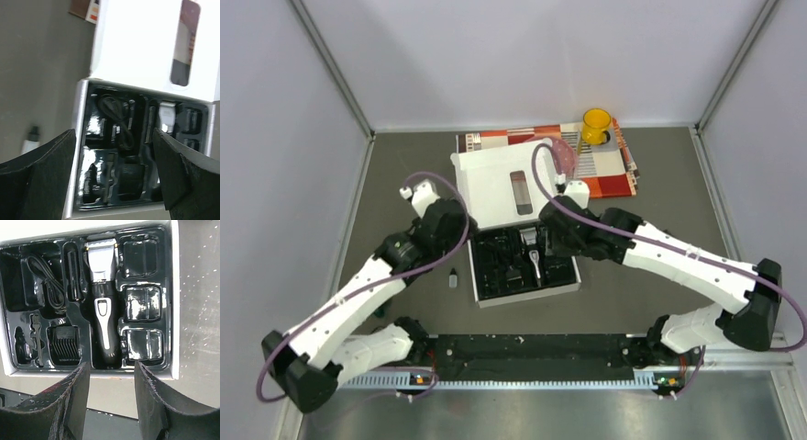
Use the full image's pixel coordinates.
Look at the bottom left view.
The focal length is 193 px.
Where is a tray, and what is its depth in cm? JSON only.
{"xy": [144, 303], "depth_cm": 26.8}
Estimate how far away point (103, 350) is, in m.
0.294
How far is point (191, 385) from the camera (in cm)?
32.3
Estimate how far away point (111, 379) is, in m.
0.348
